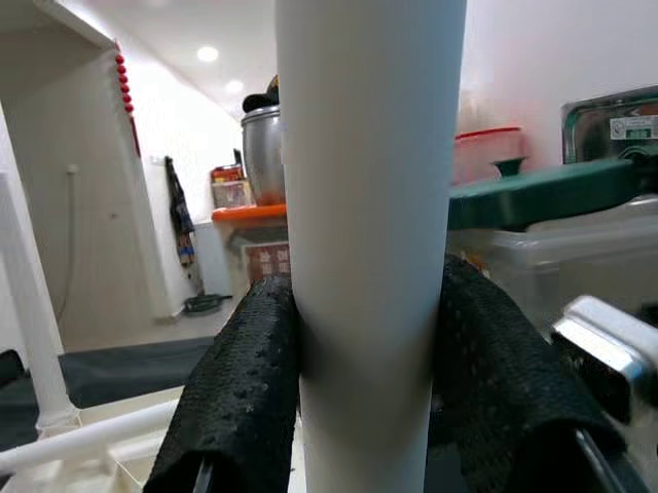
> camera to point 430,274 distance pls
The depth is 7.4 centimeters.
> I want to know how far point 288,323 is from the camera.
7.4 centimeters or so.
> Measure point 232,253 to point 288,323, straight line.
Straight line: 99.1 centimeters.
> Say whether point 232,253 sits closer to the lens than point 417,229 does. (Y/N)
N
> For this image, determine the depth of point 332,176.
Looks like 6.7 centimeters.
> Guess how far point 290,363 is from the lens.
Depth: 7.0 centimeters.
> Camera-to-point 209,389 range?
Its depth is about 5.9 centimeters.
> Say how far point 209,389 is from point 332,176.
They're about 3.7 centimeters apart.
